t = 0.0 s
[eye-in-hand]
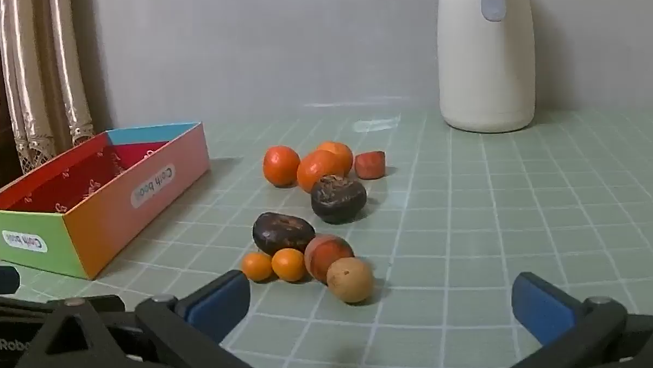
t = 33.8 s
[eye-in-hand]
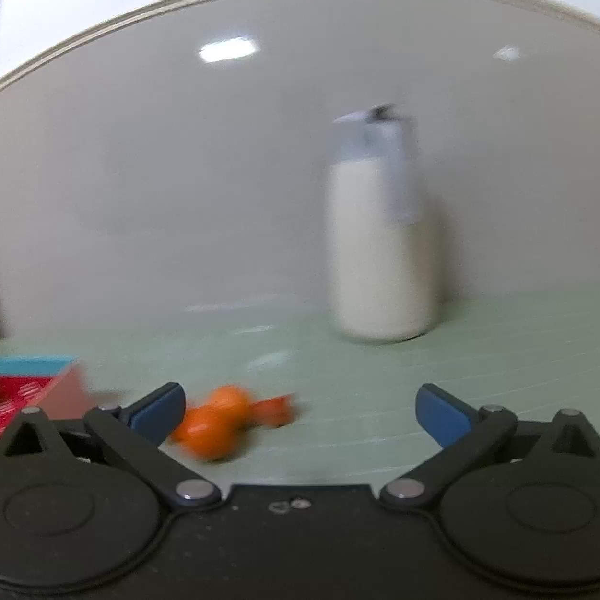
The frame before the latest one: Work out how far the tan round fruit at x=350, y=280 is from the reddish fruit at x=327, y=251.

Around 2.6 cm.

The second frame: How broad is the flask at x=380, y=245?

Around 13.0 cm.

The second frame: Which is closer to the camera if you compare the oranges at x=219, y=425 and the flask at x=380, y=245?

The oranges.

